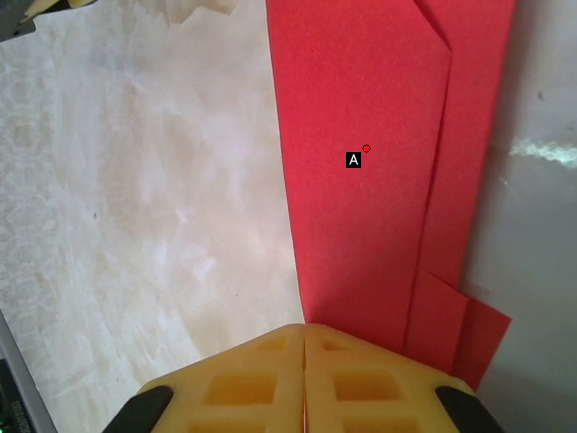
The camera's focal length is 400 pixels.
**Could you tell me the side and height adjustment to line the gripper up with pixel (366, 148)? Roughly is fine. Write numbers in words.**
Right by zero inches, then up by two inches

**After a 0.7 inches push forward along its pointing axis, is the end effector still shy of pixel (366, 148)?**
No

